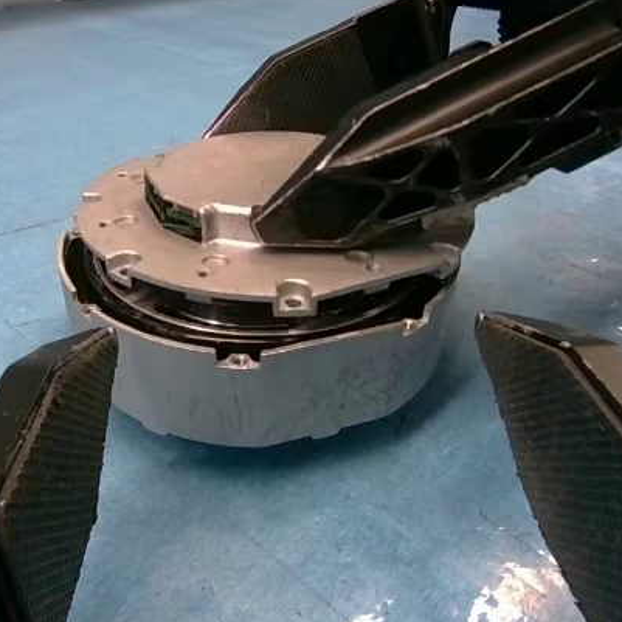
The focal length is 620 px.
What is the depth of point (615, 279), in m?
0.182
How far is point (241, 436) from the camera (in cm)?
11.7
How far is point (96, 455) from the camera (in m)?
0.096
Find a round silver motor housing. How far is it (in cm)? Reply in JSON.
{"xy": [255, 346], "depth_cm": 10.9}
